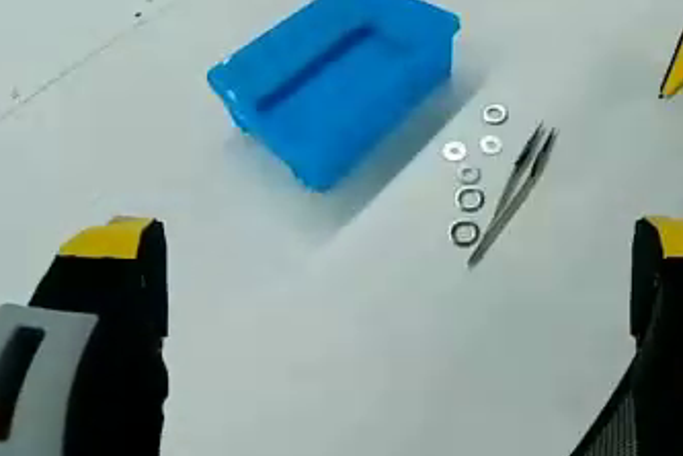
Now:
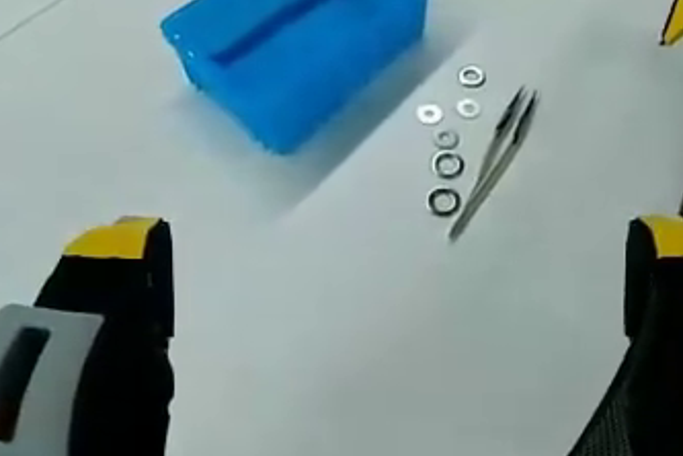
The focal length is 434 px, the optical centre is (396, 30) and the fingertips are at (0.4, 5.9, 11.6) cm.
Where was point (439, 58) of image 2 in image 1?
[465, 97]
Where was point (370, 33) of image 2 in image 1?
[400, 75]
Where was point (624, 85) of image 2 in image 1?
[636, 123]
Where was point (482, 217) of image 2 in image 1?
[500, 247]
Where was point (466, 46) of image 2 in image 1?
[490, 85]
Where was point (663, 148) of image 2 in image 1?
[673, 184]
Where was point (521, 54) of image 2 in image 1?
[541, 92]
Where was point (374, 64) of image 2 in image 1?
[404, 105]
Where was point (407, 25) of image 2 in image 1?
[434, 67]
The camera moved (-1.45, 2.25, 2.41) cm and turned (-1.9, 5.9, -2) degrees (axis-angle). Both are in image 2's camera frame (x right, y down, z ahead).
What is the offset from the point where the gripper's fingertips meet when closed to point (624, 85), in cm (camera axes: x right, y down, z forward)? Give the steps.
Same point in image 1: (636, 123)
Lens distortion: too large to triangulate
Depth: about 29.9 cm
Right of the camera: about 17.5 cm
Down from the camera: about 4.2 cm
From the fingertips = (right, down, depth) - fingertips = (17.5, 4.2, 29.9) - (0.4, 5.9, 11.6) = (17.1, -1.7, 18.3) cm
Between the fingers? no
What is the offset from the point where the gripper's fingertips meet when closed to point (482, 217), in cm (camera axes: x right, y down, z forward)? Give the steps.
Same point in image 1: (500, 247)
Lens distortion: too large to triangulate
Depth: about 22.1 cm
Right of the camera: about 4.8 cm
Down from the camera: about 10.3 cm
From the fingertips = (right, down, depth) - fingertips = (4.8, 10.3, 22.1) - (0.4, 5.9, 11.6) = (4.4, 4.4, 10.5) cm
Between the fingers? no
